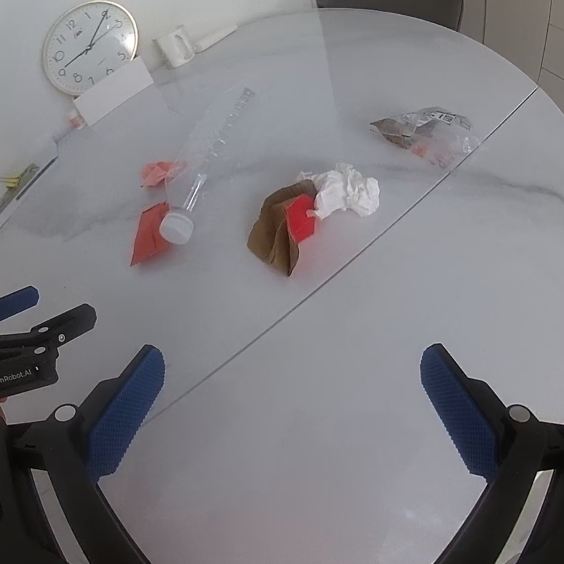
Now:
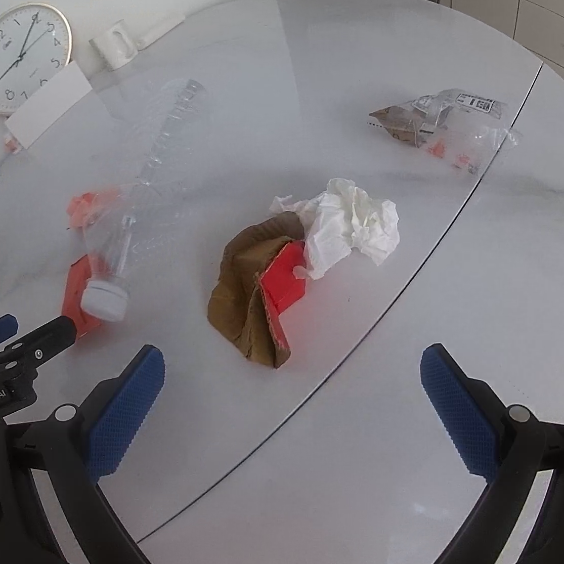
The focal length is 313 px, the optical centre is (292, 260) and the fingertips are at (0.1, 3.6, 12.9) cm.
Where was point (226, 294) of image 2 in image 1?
[262, 226]
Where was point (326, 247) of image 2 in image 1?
[328, 200]
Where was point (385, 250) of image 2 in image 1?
[368, 209]
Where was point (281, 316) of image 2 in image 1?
[298, 243]
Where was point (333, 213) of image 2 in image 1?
[334, 182]
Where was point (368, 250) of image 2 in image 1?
[357, 208]
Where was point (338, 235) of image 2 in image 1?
[337, 195]
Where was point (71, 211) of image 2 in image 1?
[145, 174]
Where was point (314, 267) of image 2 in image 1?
[319, 209]
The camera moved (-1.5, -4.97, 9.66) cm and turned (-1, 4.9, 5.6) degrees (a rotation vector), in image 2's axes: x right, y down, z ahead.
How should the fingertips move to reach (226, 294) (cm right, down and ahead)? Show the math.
Same point in image 1: (262, 226)
Lens distortion: small
With the camera's turn undone = (262, 226) rotated by (1, -4.9, -5.6) degrees = (231, 224)
Shift in y = 224 - 294 = -70 px
Pixels from centre = 224 - 260 = -36 px
Depth = (focal length · move down - pixels from centre · move ahead) / shift = (313 · (-4.97) - (-36) · 9.66) / (-70) = (-1555.61 - (-347.76)) / (-70) = -1207.85 / (-70) = 17.3 cm
Right of the camera = (x - centre x) · depth / focal length = (226 - 292) · 17.3 / 313 = -3.6 cm
Down from the camera = (y - centre y) · depth / focal length = (294 - 260) · 17.3 / 313 = 1.9 cm
From the fingertips = (right, down, depth) - fingertips = (-3.6, 1.9, 17.3) - (0.1, 3.6, 12.9) = (-3.7, -1.7, 4.4) cm
Between the fingers? no
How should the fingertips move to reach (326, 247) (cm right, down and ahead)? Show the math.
Same point in image 1: (328, 200)
Lens distortion: small
With the camera's turn undone = (328, 200) rotated by (1, -4.9, -5.6) degrees = (295, 193)
Shift in y = 193 - 247 = -54 px
Pixels from centre = 193 - 260 = -67 px
Depth = (focal length · move down - pixels from centre · move ahead) / shift = (313 · (-4.97) - (-67) · 9.66) / (-54) = (-1555.61 - (-647.22)) / (-54) = -908.39 / (-54) = 16.8 cm
Right of the camera = (x - centre x) · depth / focal length = (326 - 292) · 16.8 / 313 = 1.8 cm
Down from the camera = (y - centre y) · depth / focal length = (247 - 260) · 16.8 / 313 = -0.7 cm
From the fingertips = (right, down, depth) - fingertips = (1.8, -0.7, 16.8) - (0.1, 3.6, 12.9) = (1.7, -4.3, 3.9) cm
Between the fingers? no
